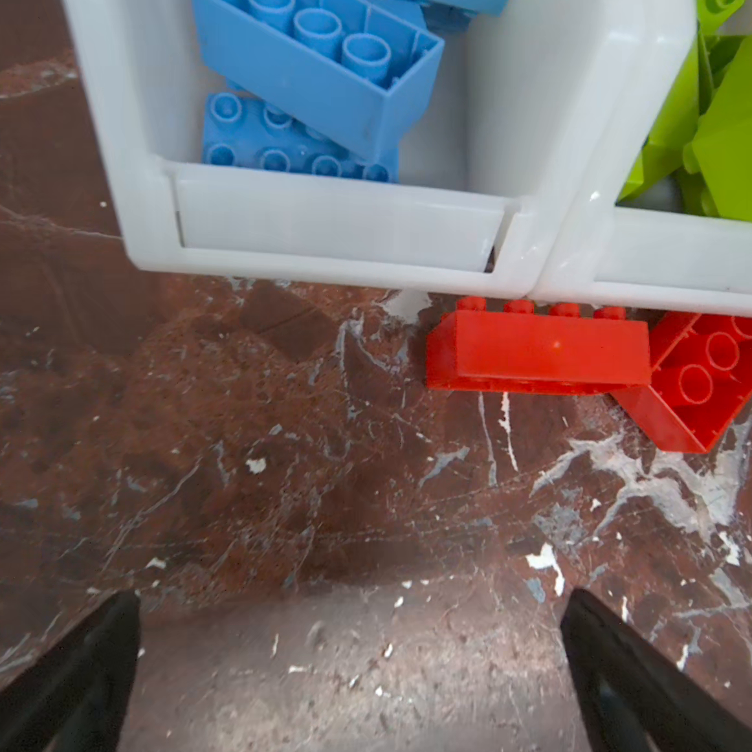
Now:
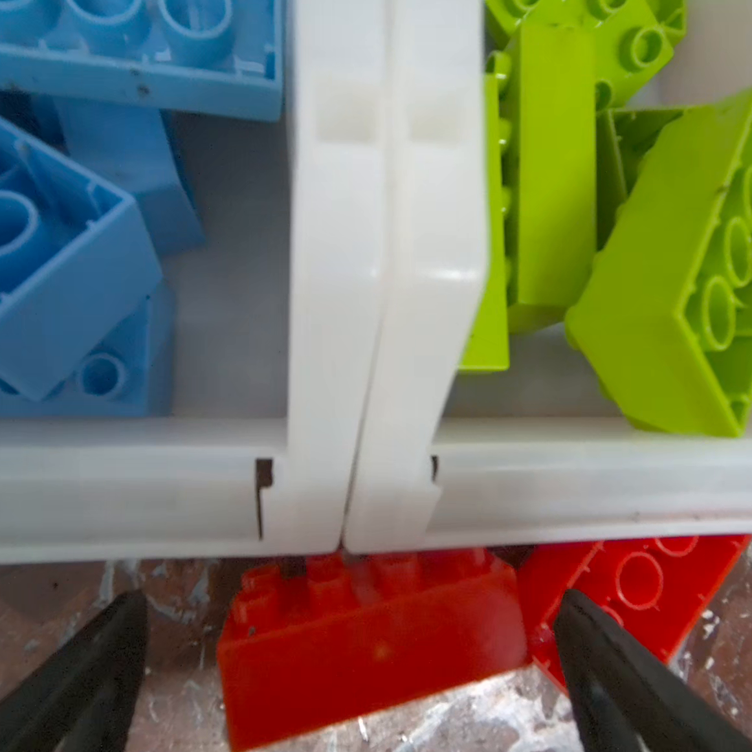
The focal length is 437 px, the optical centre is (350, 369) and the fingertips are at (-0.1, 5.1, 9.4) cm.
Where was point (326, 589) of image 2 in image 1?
[521, 311]
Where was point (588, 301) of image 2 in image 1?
[704, 130]
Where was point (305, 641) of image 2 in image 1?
[512, 323]
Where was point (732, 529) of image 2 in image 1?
out of view
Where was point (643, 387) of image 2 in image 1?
[740, 183]
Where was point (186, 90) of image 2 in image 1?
out of view
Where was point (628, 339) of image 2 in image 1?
[734, 144]
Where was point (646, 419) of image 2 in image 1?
[738, 216]
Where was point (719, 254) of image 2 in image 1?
out of view
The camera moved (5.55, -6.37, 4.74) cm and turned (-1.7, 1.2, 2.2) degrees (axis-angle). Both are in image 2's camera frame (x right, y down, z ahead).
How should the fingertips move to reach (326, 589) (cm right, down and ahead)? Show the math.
Same point in image 1: (521, 311)
Lens distortion: small
Without the rotation = (521, 311) rotated by (1.7, -1.2, -2.2) degrees = (509, 292)
Shift in y = 292 - 589 = -297 px
Pixels from centre = 292 - 369 = -77 px
Depth = (focal length * move down - pixels from centre * move ahead) / shift = (437 * (-6.37) - (-77) * 4.74) / (-297) = (-2783.69 - (-364.98)) / (-297) = -2418.71 / (-297) = 8.1 cm
Right of the camera: about -0.4 cm
Down from the camera: about 3.8 cm
Offset = (right, down, depth) - fingertips = (-0.4, 3.8, 8.1) - (-0.1, 5.1, 9.4) = (-0.3, -1.3, -1.3) cm
Between the fingers? maybe
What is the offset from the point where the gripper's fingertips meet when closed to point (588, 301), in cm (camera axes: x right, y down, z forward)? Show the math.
Same point in image 1: (704, 130)
Lens distortion: small, but non-square pixels can throw off triangulation
Depth by eye: about 8.5 cm
Right of the camera = (x - centre x) * depth / focal length = (588 - 350) * 8.5 / 437 = 4.6 cm
Down from the camera = (y - centre y) * depth / focal length = (301 - 369) * 8.5 / 437 = -1.3 cm
Offset = (right, down, depth) - fingertips = (4.6, -1.3, 8.5) - (-0.1, 5.1, 9.4) = (4.7, -6.4, -0.9) cm
Between the fingers? no
